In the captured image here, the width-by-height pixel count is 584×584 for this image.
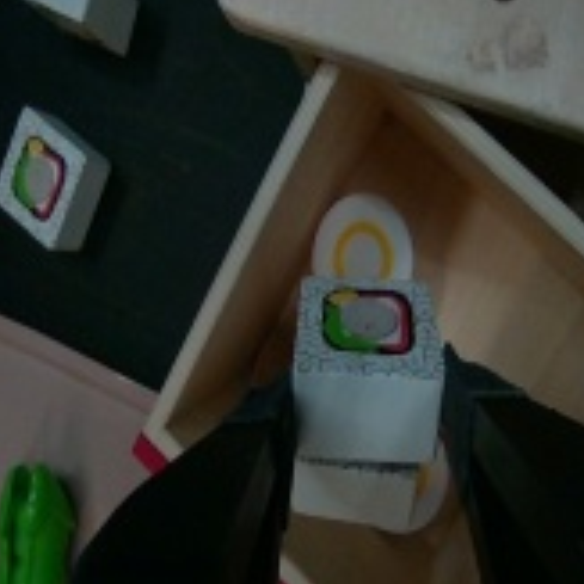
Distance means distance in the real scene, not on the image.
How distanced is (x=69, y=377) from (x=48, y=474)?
3.8cm

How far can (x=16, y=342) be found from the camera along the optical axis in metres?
0.295

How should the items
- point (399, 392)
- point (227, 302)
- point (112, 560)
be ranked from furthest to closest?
point (227, 302), point (399, 392), point (112, 560)

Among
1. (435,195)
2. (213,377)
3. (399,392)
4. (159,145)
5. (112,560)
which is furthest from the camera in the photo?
(159,145)

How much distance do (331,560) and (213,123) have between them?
166mm

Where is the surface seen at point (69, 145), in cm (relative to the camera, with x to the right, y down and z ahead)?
(-10.1, -5.0, 26.7)

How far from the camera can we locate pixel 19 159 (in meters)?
0.272

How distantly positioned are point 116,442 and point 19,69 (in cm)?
15.3

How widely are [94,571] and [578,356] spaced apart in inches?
7.02

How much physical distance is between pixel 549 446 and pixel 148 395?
216 mm

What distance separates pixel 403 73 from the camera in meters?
0.147

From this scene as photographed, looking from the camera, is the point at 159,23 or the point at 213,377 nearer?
the point at 213,377

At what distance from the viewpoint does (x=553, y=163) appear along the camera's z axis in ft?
0.766

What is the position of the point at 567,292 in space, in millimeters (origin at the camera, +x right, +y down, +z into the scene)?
(115, 0, 226)

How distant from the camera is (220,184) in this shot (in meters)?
0.277

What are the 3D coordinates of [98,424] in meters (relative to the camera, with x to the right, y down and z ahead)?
(-0.096, 0.050, 0.286)

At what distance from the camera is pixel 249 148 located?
0.896 ft

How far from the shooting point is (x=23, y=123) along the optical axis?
27.1cm

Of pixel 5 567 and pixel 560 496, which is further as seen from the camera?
pixel 5 567

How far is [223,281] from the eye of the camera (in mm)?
171

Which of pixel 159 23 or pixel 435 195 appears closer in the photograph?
pixel 435 195

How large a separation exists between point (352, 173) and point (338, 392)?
0.138 m

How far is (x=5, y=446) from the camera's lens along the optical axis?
0.301 m
